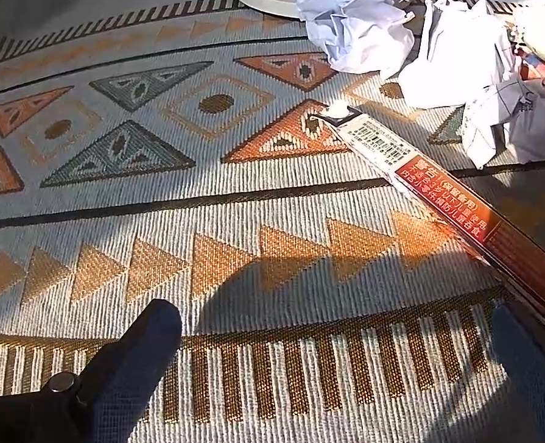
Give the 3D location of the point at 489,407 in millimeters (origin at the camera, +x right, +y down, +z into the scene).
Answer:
(70, 65, 100)

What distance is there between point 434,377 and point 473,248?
48 millimetres

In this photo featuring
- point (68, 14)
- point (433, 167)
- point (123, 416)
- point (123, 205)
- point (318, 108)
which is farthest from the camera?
point (68, 14)

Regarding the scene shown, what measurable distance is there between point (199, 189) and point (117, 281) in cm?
5.3

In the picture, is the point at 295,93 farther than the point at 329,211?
Yes

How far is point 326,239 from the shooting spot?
0.143 meters

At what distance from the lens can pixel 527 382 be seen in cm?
7.2

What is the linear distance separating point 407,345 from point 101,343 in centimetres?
10.9

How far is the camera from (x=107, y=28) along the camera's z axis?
0.864ft

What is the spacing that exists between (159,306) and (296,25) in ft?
0.716

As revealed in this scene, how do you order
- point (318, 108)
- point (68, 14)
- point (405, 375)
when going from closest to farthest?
1. point (405, 375)
2. point (318, 108)
3. point (68, 14)

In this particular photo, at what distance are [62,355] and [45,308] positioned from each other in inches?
0.89

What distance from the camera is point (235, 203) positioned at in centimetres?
15.6

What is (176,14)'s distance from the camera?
0.263 m

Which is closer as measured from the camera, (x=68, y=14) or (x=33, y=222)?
(x=33, y=222)

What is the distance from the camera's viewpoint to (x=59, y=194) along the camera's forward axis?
0.543 ft

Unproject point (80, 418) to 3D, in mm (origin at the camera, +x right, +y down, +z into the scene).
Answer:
(-42, 41, 64)

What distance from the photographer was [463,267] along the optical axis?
0.131m

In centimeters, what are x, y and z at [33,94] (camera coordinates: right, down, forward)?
(-17.7, -8.6, 22.0)

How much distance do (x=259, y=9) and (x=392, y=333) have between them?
9.38 inches

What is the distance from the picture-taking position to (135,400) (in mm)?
81

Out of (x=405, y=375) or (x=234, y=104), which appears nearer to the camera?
(x=405, y=375)

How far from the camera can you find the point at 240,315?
129 millimetres
